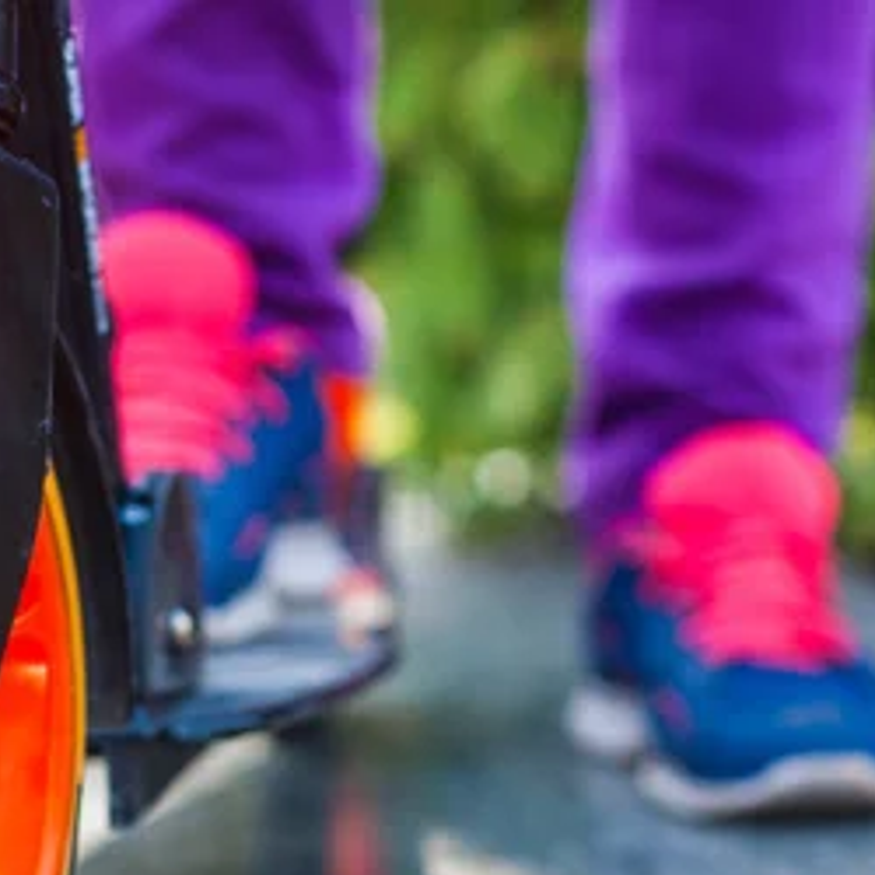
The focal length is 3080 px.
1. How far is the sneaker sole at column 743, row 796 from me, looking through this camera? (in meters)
Roughly 1.004 meters.
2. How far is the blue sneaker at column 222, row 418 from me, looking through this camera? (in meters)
Roughly 0.947 meters.
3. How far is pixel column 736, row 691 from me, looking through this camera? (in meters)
Roughly 1.013 meters.
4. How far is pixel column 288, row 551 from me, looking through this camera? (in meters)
Roughly 1.003 meters.
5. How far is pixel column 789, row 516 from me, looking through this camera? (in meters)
Roughly 1.056 meters.
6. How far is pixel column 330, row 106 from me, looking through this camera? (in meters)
Roughly 1.061 meters.
